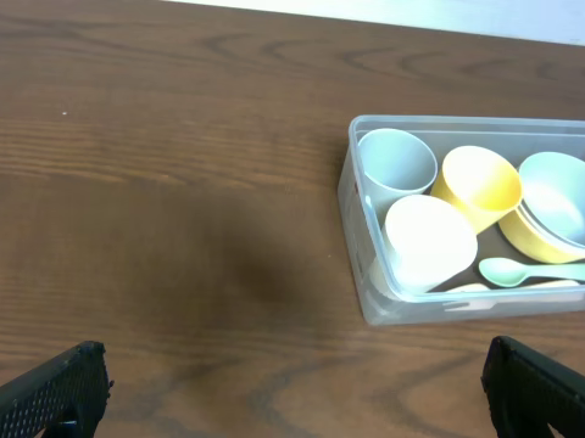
The camera is separated from the spot at pixel x=121, y=365 by 0.318 metres.
The direct distance between the spot at pixel x=328, y=388 and the spot at pixel x=326, y=408 works out to 0.015 metres.
Judging by eye, the spot at pixel x=61, y=191 is 0.394 metres from the camera.
Checking the spot at pixel x=139, y=226 against the spot at pixel x=74, y=41, the farther from the camera turns out to be the spot at pixel x=74, y=41.
